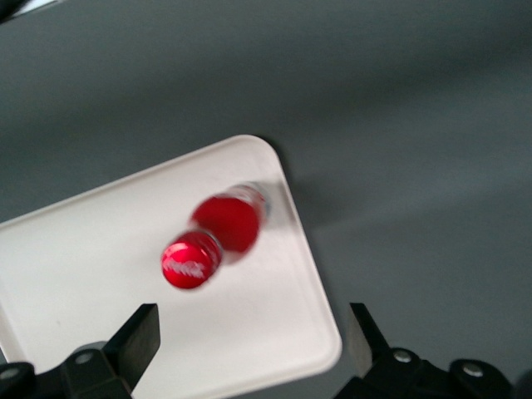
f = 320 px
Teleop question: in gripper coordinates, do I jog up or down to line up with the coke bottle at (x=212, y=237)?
up
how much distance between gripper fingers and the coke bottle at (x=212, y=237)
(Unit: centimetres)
roughly 5.5 cm
